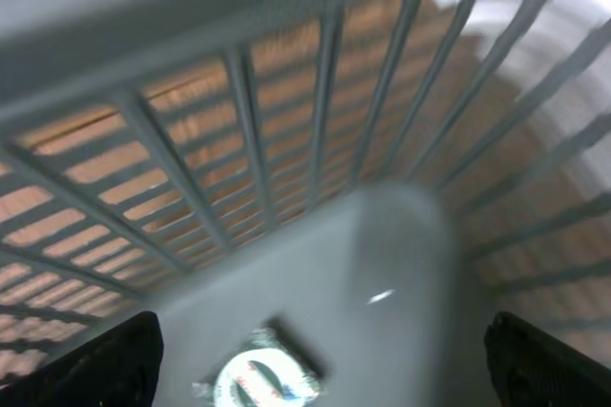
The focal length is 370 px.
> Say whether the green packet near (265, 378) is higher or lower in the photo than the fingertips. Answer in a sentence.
In the photo, the green packet near (265, 378) appears lower than the fingertips.
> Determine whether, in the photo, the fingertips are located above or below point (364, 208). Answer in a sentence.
In the photo, the fingertips are below point (364, 208).
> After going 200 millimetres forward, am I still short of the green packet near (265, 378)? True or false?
False
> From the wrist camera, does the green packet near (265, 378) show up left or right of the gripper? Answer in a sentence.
I'd say left.
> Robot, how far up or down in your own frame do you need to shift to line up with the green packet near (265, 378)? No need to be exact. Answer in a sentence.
I'd say 167 millimetres down.
